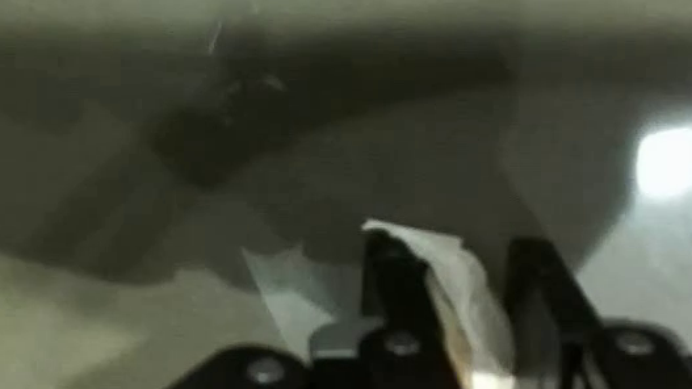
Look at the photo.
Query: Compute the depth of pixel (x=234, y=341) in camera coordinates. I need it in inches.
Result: 7.0 in
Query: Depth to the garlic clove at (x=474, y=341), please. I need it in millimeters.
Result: 159 mm
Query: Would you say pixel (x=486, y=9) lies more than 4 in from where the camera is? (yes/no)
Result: Yes
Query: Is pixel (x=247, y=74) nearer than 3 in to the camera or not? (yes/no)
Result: No
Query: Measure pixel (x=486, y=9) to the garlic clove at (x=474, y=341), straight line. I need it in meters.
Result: 0.054 m
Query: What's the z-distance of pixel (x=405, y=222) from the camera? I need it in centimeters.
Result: 17.2 cm
